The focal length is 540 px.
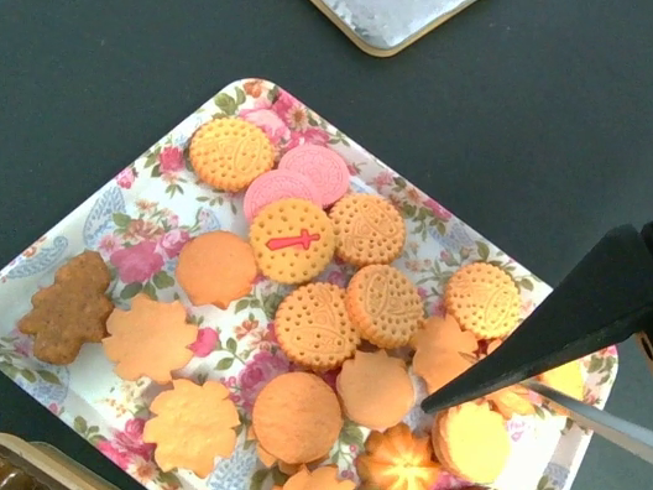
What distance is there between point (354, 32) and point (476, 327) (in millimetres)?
226

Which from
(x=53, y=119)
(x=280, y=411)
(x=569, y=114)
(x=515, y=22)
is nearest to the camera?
(x=280, y=411)

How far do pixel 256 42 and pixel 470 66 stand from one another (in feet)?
0.53

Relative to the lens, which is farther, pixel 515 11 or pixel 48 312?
pixel 515 11

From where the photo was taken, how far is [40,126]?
1.073ft

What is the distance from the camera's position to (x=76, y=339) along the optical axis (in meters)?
0.27

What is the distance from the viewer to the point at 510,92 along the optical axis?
1.311ft

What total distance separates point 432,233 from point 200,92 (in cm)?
17.3

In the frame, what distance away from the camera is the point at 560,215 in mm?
361

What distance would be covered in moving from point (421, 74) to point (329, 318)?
0.670 ft

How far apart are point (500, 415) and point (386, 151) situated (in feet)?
0.59

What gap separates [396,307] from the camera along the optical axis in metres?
0.30

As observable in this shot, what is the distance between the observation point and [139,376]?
26.9 cm

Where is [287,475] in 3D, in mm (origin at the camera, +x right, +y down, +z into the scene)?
(-18, 114, 271)

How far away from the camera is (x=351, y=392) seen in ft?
0.90

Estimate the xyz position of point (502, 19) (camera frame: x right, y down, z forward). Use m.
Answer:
(0.147, -0.189, 0.430)

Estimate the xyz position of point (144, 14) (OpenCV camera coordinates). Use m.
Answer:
(-0.121, -0.154, 0.371)

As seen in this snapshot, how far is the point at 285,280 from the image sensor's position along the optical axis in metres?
0.30

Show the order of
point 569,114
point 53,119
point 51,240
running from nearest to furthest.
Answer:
point 51,240, point 53,119, point 569,114

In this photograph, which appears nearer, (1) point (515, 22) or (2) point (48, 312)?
(2) point (48, 312)

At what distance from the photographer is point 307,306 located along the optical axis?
0.29 meters

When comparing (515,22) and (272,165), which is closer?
(272,165)

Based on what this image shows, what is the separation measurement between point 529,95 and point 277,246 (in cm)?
24.0
